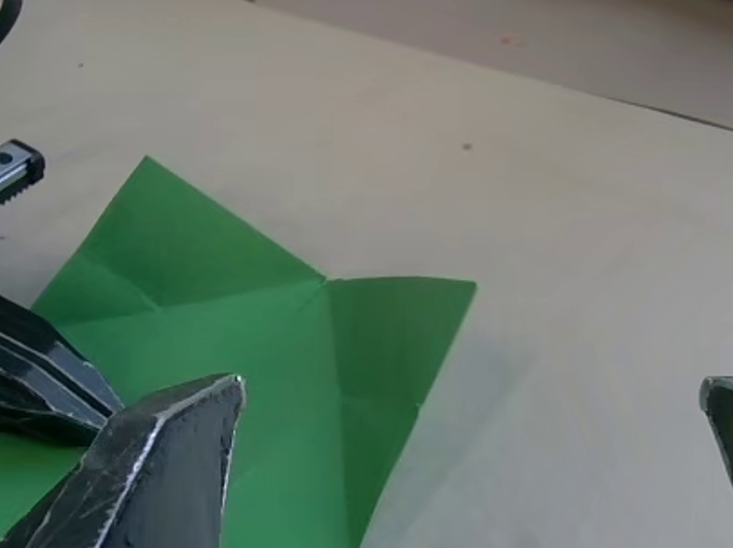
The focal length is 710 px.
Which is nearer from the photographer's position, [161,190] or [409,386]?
[409,386]

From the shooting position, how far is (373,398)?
0.570ft

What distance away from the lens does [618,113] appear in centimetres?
24.8

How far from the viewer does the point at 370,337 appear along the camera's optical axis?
0.19 metres

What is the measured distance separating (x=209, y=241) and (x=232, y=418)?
0.413 ft

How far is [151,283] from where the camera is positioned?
21.9 cm

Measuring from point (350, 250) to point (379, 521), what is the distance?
0.281ft

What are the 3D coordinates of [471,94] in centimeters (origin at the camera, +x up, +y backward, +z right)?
(6.8, -26.9, 4.0)

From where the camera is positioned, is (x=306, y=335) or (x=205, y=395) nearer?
(x=205, y=395)

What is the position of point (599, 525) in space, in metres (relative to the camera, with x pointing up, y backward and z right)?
(-0.051, -0.137, 0.047)

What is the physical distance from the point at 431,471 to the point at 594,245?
0.08 meters

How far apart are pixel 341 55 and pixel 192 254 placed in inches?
5.20

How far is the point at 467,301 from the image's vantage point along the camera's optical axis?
18.6cm

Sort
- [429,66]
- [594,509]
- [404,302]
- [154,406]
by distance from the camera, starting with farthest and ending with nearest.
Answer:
[429,66] > [404,302] > [594,509] > [154,406]

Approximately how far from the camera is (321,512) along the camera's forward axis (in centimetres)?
15.6

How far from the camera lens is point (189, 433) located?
8.3 centimetres

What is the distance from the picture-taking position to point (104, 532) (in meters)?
0.06

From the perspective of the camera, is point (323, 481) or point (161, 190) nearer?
point (323, 481)

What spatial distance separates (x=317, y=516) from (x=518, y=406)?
52 mm

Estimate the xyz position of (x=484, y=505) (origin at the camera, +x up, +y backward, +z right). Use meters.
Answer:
(-0.048, -0.144, 0.025)

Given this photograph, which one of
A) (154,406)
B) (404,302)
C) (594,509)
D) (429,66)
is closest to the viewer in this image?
(154,406)

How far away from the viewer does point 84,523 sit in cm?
6.4

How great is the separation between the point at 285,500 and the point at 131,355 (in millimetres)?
67
